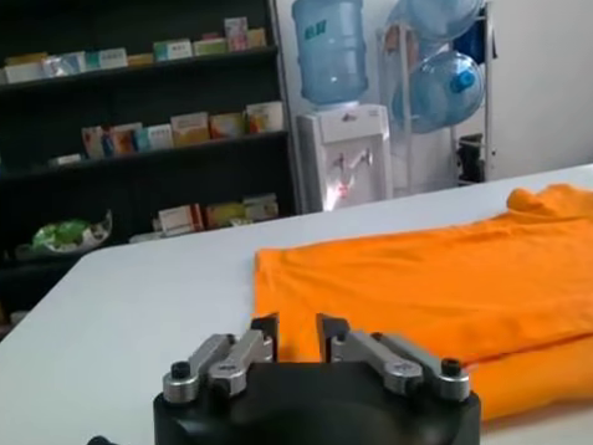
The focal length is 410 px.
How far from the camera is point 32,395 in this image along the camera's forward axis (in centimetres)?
29.9

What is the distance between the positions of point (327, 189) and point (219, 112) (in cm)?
62.3

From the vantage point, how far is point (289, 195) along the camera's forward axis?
1914mm

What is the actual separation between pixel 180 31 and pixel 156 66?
0.27 meters

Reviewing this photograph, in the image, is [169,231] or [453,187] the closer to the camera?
[169,231]

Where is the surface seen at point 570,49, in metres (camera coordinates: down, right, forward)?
(-0.826, 1.304, 1.983)

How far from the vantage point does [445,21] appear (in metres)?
1.47

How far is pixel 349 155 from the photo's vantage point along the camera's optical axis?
1582 mm

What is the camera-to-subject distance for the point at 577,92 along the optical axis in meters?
2.05

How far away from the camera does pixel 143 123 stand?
177.7 cm

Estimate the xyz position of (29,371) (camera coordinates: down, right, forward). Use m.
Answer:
(0.124, -0.224, 0.330)

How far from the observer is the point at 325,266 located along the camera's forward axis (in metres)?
0.45

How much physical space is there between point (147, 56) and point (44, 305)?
142.3cm

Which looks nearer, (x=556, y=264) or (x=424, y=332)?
(x=424, y=332)

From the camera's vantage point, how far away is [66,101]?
1.71 metres

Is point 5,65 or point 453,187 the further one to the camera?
point 453,187

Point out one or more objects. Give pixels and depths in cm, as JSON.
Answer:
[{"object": "shirt", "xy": [479, 275], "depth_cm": 38.2}]

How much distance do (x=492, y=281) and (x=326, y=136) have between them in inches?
47.63
